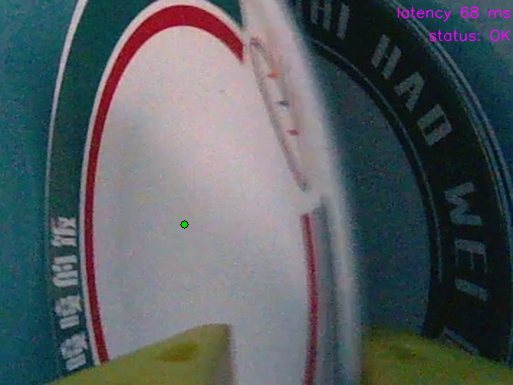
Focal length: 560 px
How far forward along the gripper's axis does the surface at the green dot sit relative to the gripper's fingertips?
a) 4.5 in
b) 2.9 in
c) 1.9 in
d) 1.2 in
b
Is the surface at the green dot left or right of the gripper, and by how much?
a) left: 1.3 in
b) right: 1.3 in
a
